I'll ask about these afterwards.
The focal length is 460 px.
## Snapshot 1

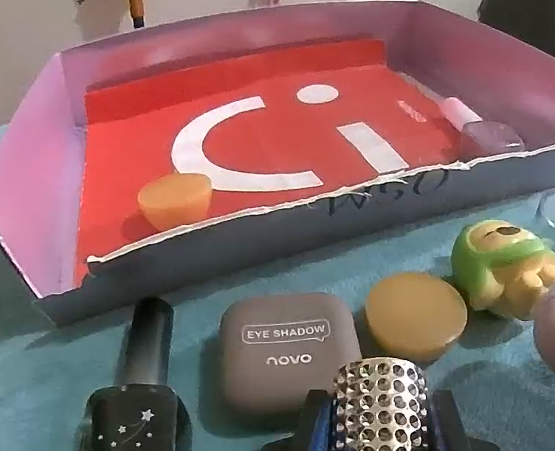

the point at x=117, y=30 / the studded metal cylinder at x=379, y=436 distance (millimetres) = 1305
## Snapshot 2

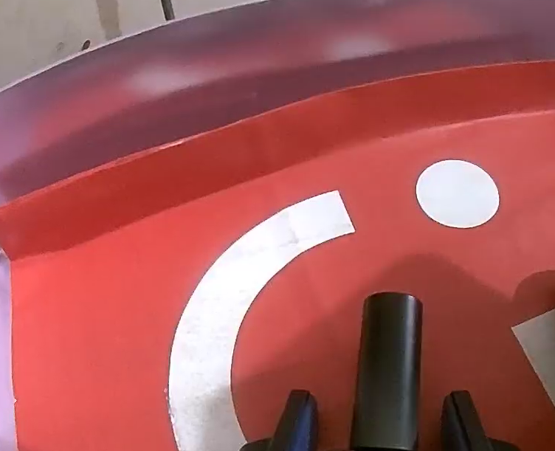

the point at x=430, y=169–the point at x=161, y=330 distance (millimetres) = 114
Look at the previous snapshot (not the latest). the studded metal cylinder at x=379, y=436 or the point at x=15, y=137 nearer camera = studded metal cylinder at x=379, y=436
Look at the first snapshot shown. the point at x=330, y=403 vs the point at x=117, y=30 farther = point at x=117, y=30
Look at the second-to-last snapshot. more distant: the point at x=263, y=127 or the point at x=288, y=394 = point at x=263, y=127
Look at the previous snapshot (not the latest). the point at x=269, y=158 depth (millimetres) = 275
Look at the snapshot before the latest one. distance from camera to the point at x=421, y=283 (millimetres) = 165
